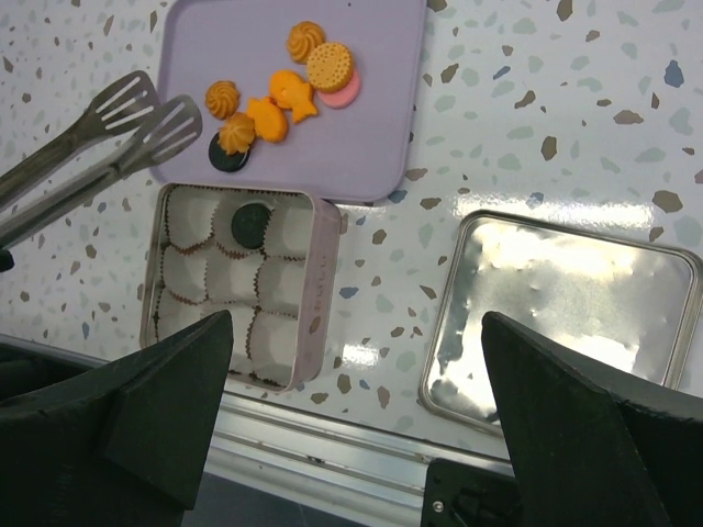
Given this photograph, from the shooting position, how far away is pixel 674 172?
33.1 centimetres

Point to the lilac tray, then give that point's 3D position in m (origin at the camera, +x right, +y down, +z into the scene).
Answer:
(363,144), at (0.003, -0.121, 0.416)

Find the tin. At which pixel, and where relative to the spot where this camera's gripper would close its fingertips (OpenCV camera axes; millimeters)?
[320, 298], offset (-36, 8, 256)

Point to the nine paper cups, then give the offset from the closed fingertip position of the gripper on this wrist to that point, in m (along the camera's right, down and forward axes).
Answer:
(280, 331), offset (-0.077, 0.042, 0.277)

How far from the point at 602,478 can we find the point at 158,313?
1.500 feet

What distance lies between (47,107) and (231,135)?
33.2cm

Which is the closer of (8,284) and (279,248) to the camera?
(279,248)

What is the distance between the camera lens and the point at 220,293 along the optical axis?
0.43 metres

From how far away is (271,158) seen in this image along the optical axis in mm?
450

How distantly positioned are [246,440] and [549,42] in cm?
47.6

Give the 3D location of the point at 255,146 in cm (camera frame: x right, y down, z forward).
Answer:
(-11.1, -13.1, 45.7)

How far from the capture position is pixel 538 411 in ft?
0.34

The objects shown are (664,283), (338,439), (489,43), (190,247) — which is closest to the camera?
(664,283)

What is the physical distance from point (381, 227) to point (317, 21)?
0.737ft

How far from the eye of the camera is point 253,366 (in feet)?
1.39

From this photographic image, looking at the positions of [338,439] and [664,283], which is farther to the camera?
[338,439]

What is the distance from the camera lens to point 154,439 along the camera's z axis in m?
0.09

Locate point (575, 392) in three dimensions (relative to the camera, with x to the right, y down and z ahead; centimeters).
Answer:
(4.3, 2.4, 8.5)

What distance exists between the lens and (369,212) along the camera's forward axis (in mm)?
415

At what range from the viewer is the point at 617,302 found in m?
0.34
